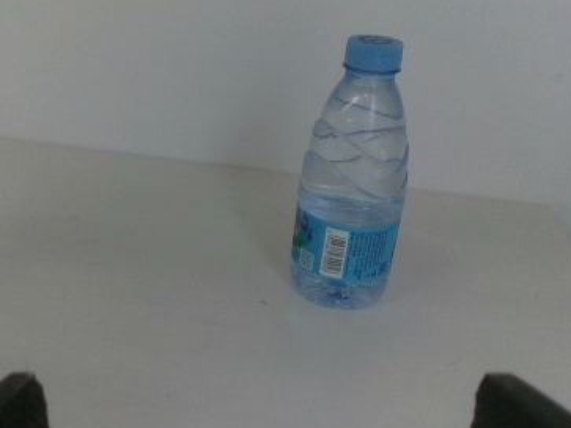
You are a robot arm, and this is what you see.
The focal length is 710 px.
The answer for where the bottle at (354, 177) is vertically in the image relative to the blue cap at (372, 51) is down.
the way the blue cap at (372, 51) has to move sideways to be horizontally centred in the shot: left.
